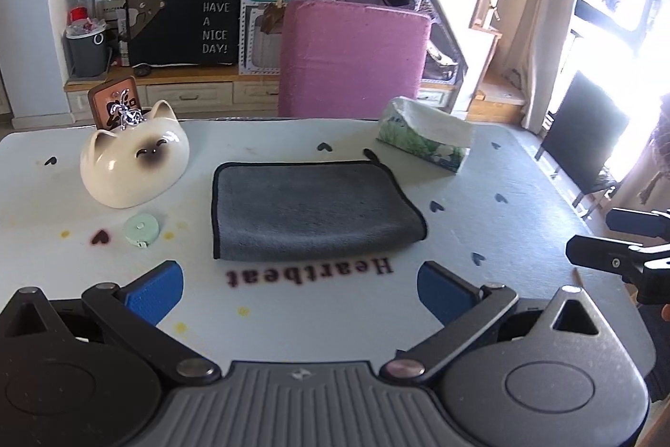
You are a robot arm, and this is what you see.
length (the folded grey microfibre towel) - 30.0cm
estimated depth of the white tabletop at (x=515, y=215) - 57.1cm
